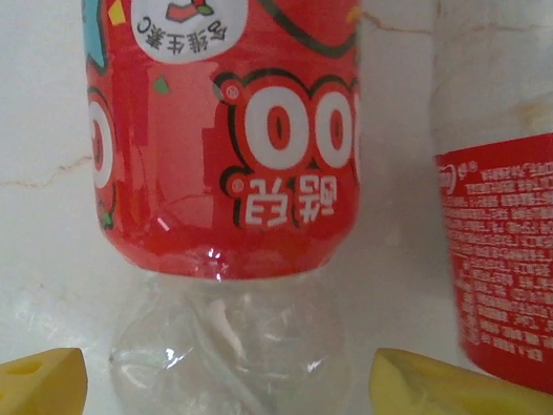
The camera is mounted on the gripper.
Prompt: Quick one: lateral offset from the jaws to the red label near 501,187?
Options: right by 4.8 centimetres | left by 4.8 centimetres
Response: right by 4.8 centimetres

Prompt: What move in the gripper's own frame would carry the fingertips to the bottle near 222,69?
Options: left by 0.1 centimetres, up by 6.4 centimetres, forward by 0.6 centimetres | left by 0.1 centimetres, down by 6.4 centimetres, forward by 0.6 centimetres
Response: left by 0.1 centimetres, up by 6.4 centimetres, forward by 0.6 centimetres

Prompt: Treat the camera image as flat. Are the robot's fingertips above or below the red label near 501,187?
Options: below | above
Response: below

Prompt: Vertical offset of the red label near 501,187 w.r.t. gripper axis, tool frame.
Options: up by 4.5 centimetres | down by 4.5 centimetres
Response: up by 4.5 centimetres

